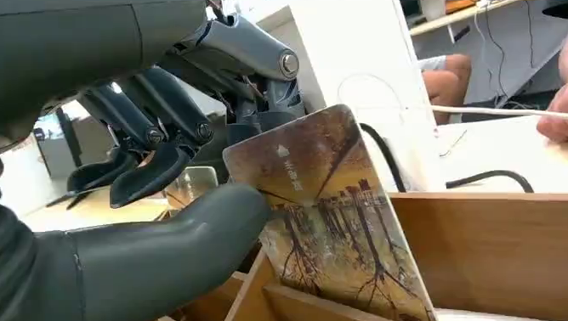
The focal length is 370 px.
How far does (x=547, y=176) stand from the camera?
0.326 meters

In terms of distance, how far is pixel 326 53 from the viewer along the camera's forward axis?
39.7cm

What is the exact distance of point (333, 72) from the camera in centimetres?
40.3

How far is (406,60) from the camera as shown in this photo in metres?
0.493

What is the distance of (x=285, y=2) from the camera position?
37.1cm

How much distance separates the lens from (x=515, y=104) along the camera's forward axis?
2096mm

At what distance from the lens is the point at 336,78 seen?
1.328 feet

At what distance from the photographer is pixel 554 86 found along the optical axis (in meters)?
2.056

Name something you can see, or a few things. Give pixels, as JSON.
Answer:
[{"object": "wooden card rack", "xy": [508, 244]}]
